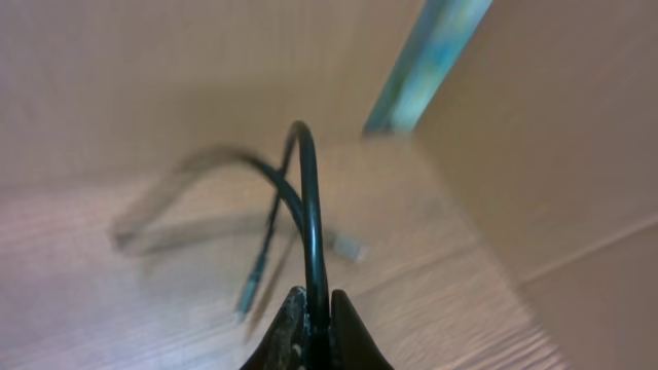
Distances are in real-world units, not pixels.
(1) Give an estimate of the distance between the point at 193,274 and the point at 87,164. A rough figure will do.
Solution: Around 13 centimetres
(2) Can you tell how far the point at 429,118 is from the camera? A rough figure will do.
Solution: Around 40 centimetres
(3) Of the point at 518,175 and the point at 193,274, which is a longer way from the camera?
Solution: The point at 518,175
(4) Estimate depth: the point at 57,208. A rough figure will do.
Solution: Around 28 centimetres
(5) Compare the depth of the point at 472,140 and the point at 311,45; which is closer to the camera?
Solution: The point at 311,45
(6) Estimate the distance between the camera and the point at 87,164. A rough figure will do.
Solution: Around 28 centimetres
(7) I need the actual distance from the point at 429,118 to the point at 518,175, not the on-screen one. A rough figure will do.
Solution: Around 13 centimetres
